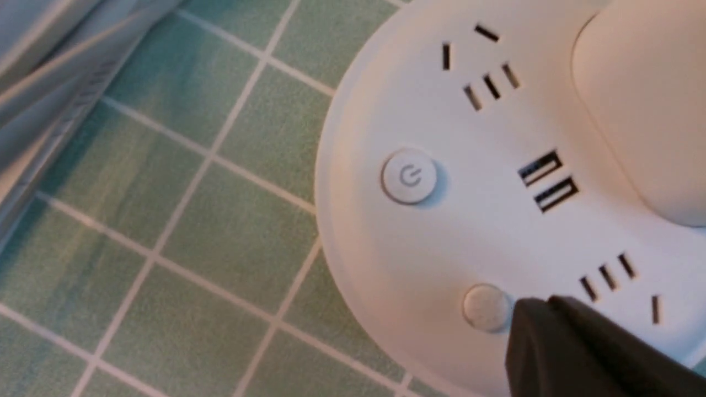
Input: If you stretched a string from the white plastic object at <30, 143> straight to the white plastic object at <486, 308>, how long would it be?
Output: Roughly 15.3 centimetres
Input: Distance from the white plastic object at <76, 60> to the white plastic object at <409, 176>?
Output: Roughly 10.6 centimetres
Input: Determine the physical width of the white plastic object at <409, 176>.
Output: Roughly 1.5 centimetres
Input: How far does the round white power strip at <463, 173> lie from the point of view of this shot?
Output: Roughly 14.1 centimetres
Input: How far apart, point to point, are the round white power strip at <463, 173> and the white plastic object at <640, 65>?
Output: Roughly 4.9 centimetres
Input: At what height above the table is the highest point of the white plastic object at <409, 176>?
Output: Roughly 3.3 centimetres
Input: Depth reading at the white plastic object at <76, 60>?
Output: Roughly 15.1 centimetres
